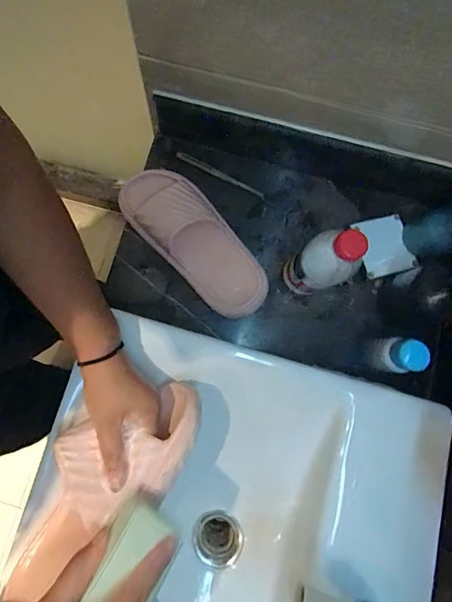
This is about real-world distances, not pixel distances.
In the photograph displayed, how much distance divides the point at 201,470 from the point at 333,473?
15.5cm

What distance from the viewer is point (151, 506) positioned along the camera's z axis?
40.9 cm

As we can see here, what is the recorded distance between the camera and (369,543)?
19.74 inches

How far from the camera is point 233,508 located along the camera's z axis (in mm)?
576

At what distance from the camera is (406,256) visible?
65.0cm

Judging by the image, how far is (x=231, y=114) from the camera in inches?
22.37

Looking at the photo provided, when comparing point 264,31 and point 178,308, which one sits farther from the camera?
point 178,308

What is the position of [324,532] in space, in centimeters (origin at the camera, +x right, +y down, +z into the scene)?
(10.5, 24.7, 50.9)

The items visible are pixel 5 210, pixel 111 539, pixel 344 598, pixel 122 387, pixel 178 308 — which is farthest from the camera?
pixel 178 308

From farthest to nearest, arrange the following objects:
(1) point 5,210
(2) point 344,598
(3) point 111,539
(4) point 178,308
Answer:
(4) point 178,308, (2) point 344,598, (3) point 111,539, (1) point 5,210

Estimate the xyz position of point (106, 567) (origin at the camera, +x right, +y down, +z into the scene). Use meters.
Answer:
(-0.102, 0.218, 0.378)

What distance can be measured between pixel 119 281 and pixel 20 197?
309 mm

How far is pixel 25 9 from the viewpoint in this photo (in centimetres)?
50.7

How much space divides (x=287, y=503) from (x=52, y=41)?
714 millimetres

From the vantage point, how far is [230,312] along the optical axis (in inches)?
24.18

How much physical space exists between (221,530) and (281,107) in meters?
0.569

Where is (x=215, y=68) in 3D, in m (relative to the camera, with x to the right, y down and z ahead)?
(-0.014, -0.298, 0.495)

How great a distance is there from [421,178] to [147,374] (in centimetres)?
46.3

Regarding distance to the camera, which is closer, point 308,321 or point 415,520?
point 415,520

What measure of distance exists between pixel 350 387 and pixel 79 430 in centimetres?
30.3

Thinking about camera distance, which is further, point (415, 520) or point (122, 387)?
point (415, 520)

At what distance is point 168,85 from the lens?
1.758 ft

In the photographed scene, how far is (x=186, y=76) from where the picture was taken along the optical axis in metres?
0.515
